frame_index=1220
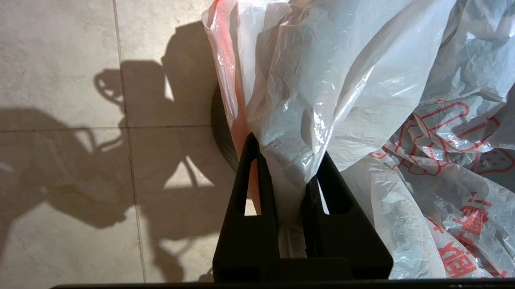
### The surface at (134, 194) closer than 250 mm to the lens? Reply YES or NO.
NO

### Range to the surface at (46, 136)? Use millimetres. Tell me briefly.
Close to 331 mm.

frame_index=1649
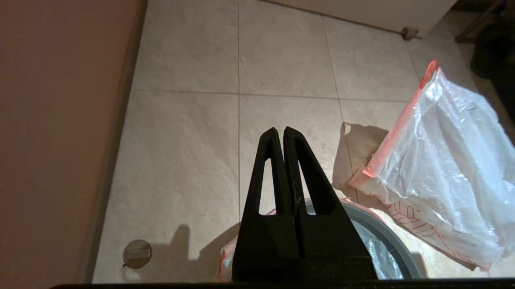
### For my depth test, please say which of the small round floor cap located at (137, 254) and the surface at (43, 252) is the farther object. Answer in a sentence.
The small round floor cap located at (137, 254) sits farther back.

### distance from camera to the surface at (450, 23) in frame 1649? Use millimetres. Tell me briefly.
Depth: 1091 mm.

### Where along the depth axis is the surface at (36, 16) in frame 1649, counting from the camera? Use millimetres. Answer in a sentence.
It's 372 mm away.

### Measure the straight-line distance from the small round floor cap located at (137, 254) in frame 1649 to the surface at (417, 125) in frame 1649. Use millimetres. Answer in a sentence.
It's about 636 mm.

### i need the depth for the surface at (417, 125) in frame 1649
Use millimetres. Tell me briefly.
Close to 481 mm.

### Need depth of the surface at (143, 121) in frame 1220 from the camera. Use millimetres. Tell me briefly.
Depth: 358 mm.

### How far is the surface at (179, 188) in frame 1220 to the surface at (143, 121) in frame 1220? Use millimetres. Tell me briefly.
Estimated: 112 mm.

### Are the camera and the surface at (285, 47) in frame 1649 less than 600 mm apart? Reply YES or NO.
NO

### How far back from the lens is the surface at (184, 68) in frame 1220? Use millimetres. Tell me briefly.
Around 355 mm.

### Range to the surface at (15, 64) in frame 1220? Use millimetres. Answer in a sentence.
It's about 308 mm away.

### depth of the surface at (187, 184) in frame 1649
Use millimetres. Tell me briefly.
Somewhere near 659 mm.

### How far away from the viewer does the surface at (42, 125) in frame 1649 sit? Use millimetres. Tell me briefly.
Roughly 389 mm.

